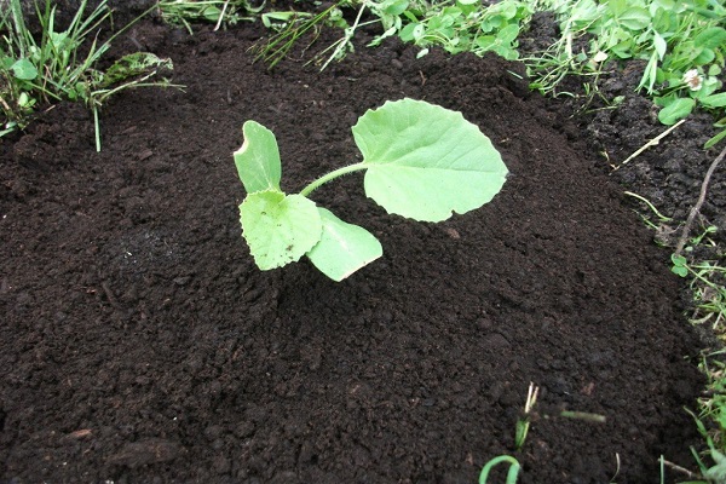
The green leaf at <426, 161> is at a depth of 51.9cm.
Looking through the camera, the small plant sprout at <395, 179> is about 52.0cm away.
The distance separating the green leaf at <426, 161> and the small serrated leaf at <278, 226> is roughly 9.5cm.
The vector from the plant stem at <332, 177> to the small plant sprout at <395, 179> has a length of 4.0cm.
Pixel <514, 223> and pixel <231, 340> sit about 20.5cm from each other.
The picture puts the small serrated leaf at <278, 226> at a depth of 50.1cm.
